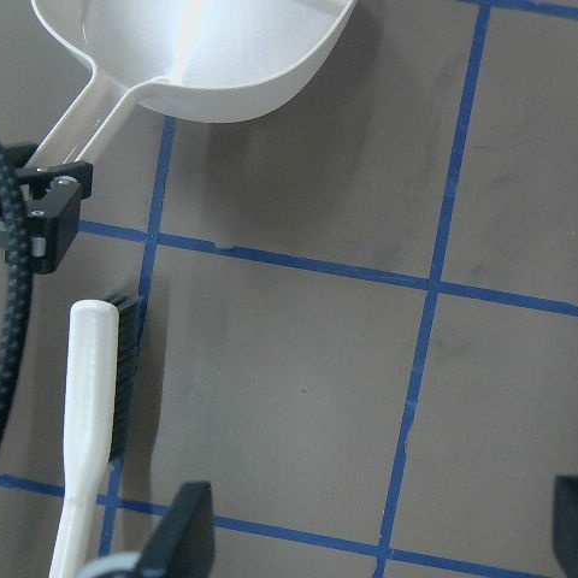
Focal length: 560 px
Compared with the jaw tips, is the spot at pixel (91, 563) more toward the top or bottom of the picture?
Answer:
bottom
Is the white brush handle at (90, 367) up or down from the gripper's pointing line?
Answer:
down
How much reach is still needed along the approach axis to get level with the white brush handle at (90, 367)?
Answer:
27.1 centimetres
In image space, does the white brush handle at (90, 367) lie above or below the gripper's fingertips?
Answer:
above
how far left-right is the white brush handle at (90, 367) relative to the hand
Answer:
left by 20.5 centimetres
